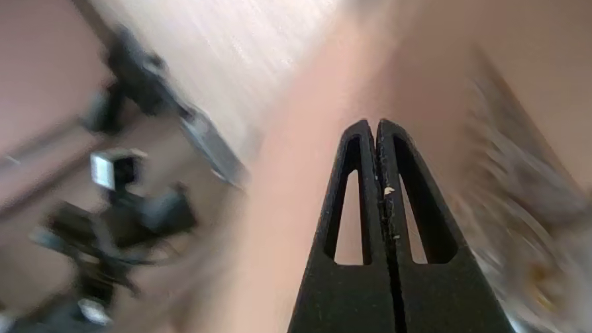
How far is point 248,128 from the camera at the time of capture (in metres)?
0.865

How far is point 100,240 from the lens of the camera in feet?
1.766

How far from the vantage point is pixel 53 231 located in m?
0.560

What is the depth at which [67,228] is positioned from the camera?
55.2cm

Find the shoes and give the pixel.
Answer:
(530, 239)

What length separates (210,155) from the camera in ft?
3.841

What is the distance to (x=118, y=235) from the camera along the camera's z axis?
0.530m

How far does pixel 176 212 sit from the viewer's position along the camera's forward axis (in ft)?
1.796
